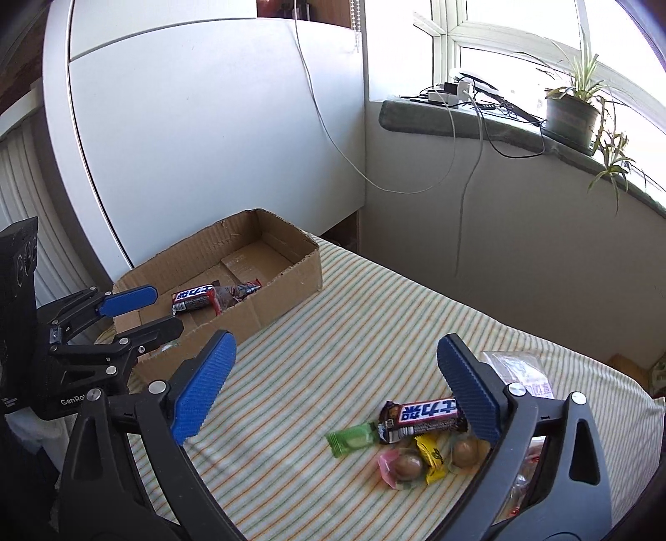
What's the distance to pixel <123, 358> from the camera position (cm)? 10.7 cm
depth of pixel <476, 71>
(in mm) 831 mm
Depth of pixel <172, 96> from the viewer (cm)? 25.0 cm
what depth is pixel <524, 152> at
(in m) 0.383 m
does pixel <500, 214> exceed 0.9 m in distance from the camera no
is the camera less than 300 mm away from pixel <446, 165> no
